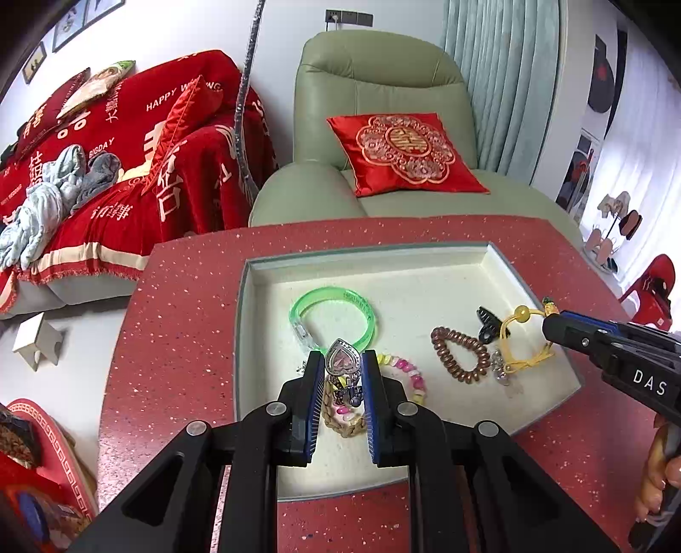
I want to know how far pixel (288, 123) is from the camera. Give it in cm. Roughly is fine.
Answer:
Approximately 115 cm.
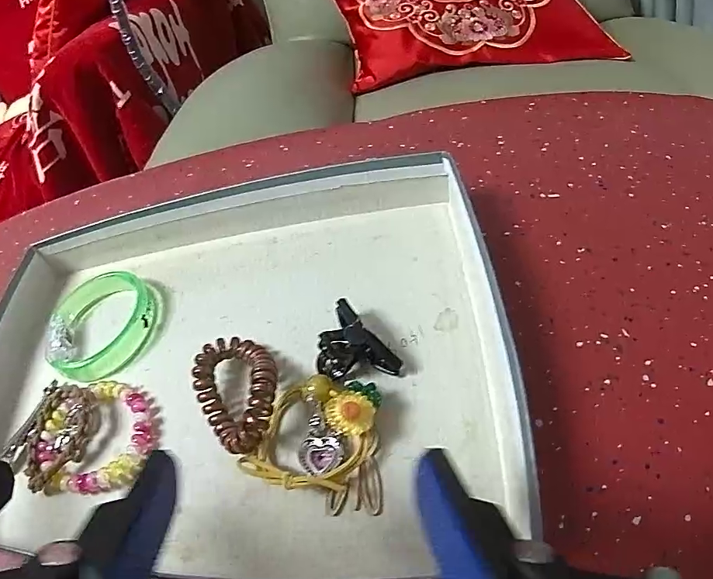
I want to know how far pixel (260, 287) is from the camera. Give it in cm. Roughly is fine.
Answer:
Approximately 26 cm.
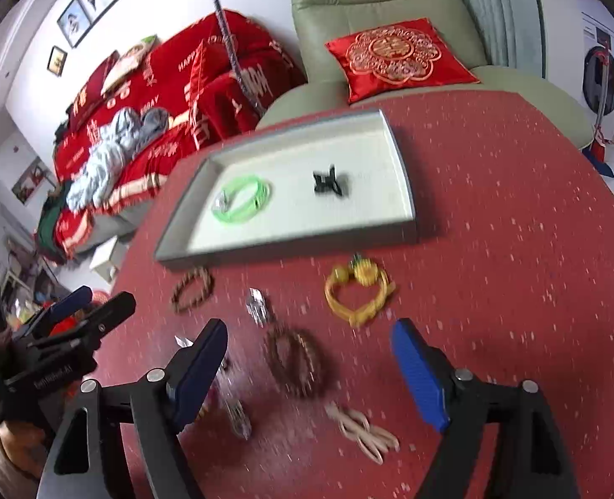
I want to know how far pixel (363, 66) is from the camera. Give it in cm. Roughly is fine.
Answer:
Approximately 63 cm.
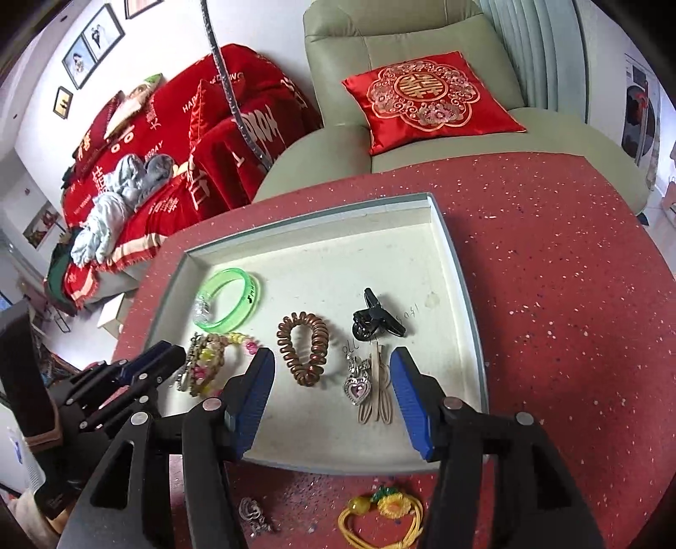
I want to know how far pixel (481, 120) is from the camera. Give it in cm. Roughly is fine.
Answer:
Approximately 45 cm.
